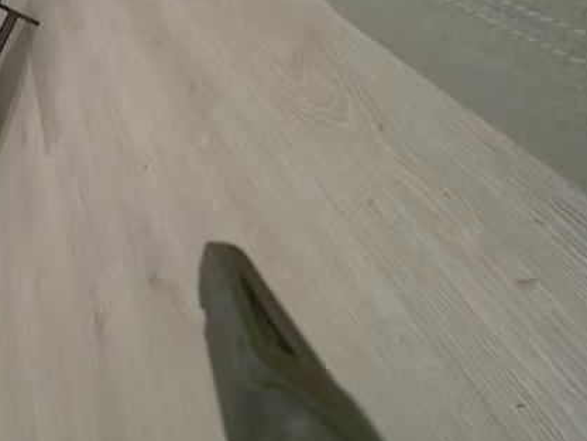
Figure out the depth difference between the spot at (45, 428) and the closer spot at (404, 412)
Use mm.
563 millimetres

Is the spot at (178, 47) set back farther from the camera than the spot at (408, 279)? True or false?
True

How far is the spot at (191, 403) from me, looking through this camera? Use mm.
931 millimetres

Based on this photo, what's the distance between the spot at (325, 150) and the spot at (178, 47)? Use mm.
532 millimetres

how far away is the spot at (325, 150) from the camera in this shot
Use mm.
876 millimetres

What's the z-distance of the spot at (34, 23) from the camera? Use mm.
2333 millimetres

